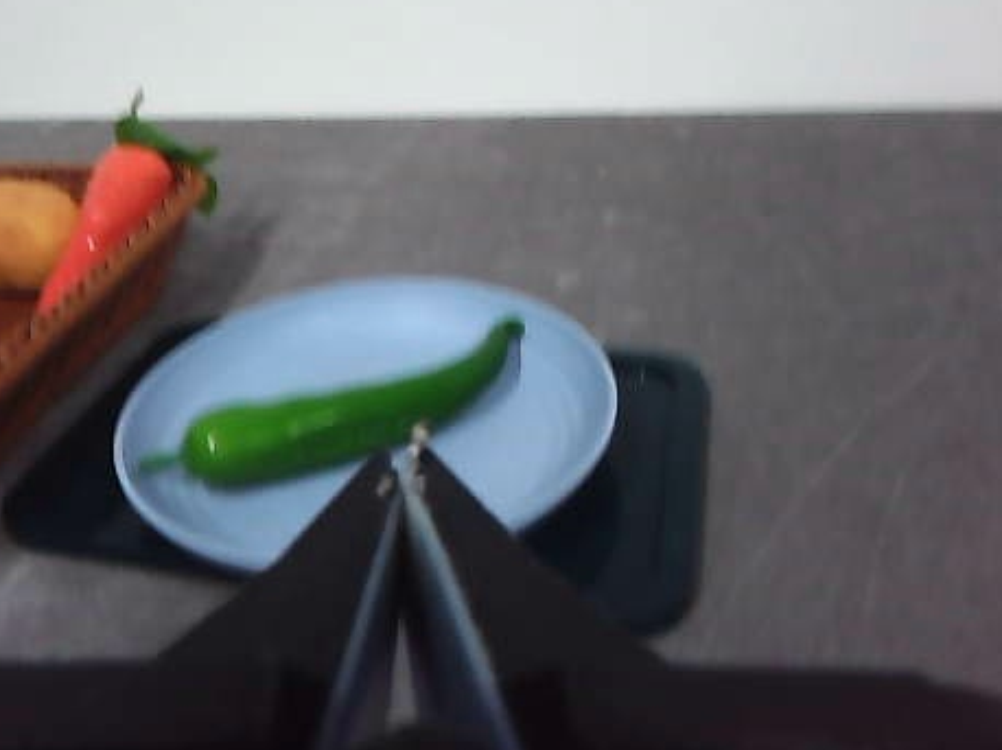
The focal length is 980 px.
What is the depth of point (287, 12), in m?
0.764
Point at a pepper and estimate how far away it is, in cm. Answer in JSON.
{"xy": [344, 420], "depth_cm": 37.5}
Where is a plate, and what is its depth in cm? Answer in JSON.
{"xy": [561, 396], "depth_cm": 40.3}
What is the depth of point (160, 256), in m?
0.513
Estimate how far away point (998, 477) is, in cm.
36.0
